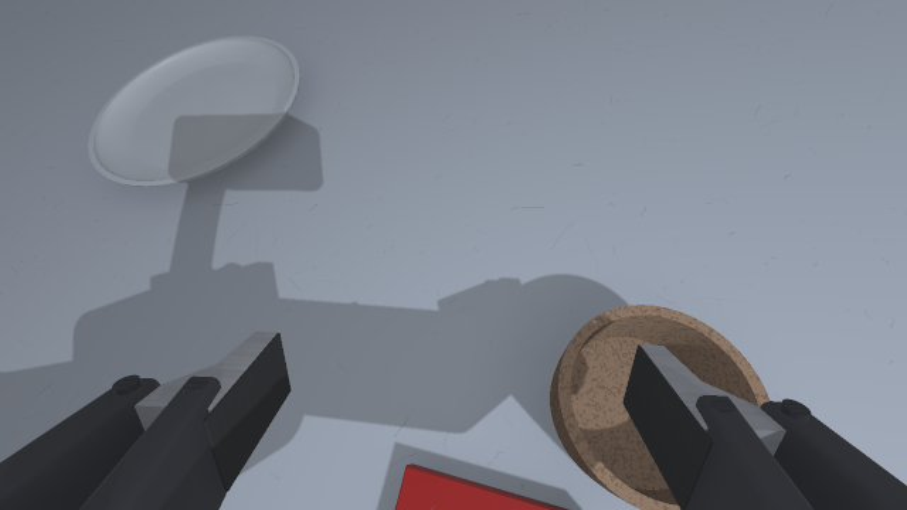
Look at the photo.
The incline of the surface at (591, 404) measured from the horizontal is 0 deg.
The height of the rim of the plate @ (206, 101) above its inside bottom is 8 millimetres.
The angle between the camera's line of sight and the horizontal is 62 deg.
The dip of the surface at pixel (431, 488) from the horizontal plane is 0 deg.
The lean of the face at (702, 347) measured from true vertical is 1 deg.
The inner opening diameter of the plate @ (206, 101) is 143 millimetres.
